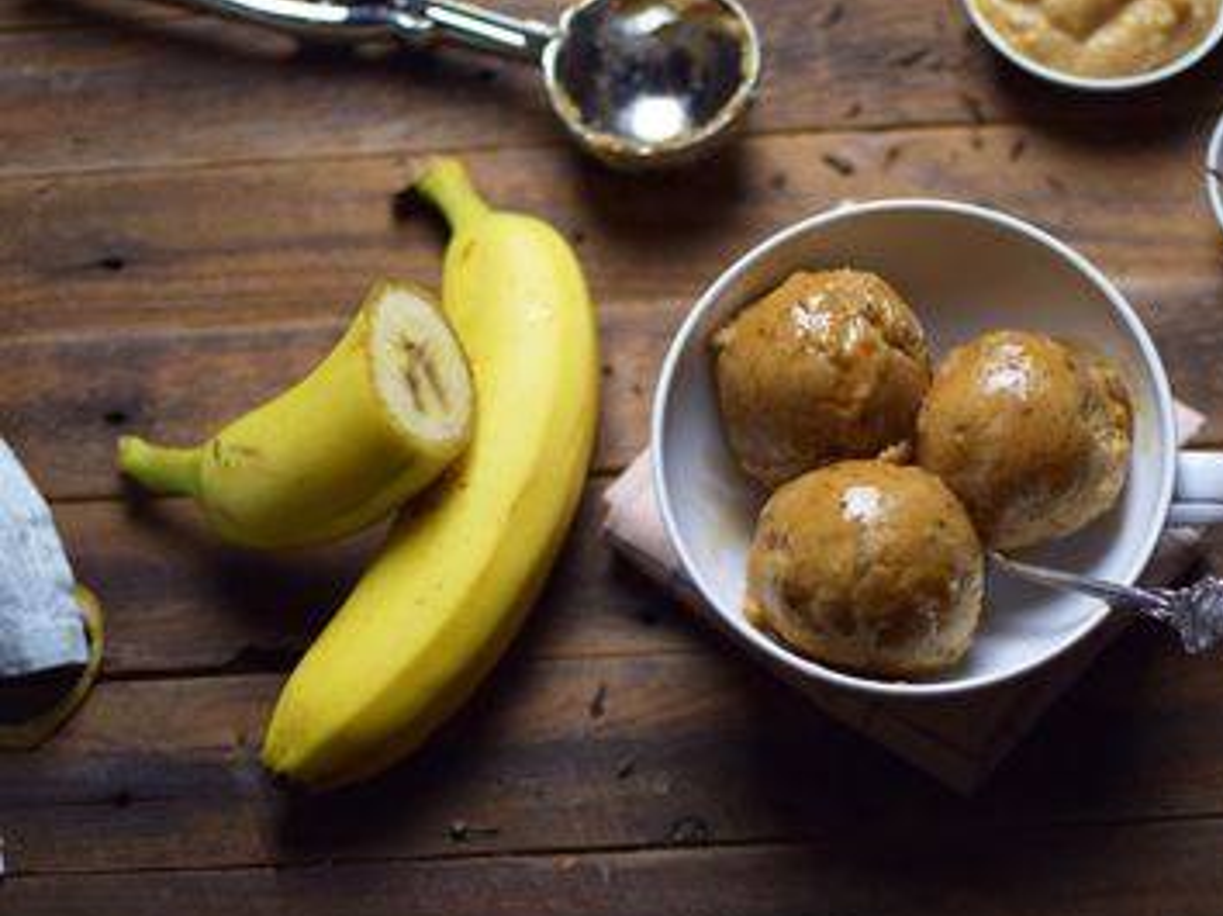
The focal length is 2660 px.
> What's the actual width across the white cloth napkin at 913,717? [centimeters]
13.0
